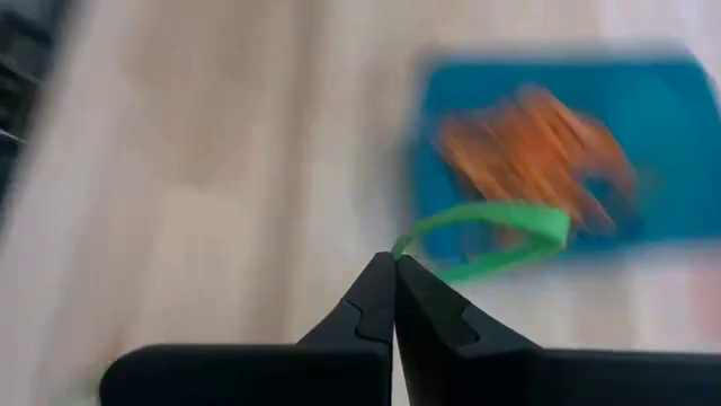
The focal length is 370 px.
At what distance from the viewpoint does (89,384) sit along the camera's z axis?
0.209 m

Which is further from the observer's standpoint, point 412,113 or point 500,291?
point 412,113

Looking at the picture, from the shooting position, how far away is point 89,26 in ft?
0.912

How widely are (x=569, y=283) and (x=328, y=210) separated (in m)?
0.175

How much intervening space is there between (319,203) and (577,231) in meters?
0.180

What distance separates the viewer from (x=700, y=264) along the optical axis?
0.267 metres

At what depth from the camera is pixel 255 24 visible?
0.292 metres

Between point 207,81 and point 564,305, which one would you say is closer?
point 564,305

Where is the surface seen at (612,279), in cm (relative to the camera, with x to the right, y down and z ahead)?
(17.7, 5.2, 25.7)

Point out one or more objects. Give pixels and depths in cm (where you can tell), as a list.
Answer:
- blue basket [541,147]: 24.9 cm
- green rubber band [496,231]

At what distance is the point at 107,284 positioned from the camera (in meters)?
0.225

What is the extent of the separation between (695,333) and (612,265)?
0.069 meters

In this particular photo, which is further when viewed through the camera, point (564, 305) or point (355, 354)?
point (564, 305)

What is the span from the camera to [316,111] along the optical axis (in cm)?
27.4

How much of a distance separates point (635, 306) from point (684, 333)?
0.119 feet

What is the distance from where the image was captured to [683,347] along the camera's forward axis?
247 mm

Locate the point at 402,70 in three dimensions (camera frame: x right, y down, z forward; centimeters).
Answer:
(3.2, -10.7, 29.1)

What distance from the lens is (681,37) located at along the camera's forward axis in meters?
0.329
